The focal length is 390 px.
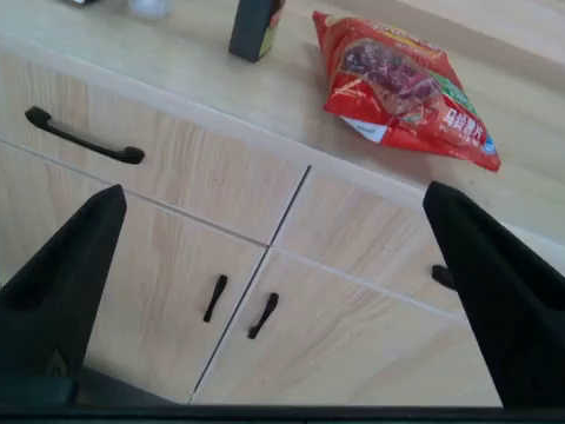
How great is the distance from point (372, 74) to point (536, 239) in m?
0.221

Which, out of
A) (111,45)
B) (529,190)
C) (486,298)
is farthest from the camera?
(529,190)

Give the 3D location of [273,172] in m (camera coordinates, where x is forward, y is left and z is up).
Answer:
(0.369, 0.010, 0.037)

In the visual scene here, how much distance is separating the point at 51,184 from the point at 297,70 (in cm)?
33.0

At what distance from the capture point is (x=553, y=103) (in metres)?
0.595

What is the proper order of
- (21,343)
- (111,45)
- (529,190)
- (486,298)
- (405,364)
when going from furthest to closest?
(405,364) > (529,190) > (111,45) > (486,298) > (21,343)

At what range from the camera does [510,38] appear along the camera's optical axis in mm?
686

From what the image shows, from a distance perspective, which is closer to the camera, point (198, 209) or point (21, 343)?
point (21, 343)

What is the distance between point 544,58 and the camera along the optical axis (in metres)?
0.683

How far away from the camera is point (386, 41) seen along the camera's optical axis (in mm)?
358

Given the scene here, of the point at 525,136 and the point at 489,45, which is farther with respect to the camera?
the point at 489,45

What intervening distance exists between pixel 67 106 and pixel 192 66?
12.7 cm

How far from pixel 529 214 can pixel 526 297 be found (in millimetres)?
365

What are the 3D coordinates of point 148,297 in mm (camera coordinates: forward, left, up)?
(642, 230, -147)

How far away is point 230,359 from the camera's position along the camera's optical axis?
775mm

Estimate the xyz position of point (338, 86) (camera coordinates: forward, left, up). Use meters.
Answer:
(0.301, -0.042, 0.096)

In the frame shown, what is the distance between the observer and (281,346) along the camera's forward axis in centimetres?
66.7

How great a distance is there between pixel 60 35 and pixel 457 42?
55.4 centimetres

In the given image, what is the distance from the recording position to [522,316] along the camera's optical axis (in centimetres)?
8.3

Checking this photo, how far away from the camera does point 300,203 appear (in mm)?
394

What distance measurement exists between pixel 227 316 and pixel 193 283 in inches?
3.76

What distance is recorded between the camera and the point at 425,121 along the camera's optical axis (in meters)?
0.322

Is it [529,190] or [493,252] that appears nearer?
[493,252]
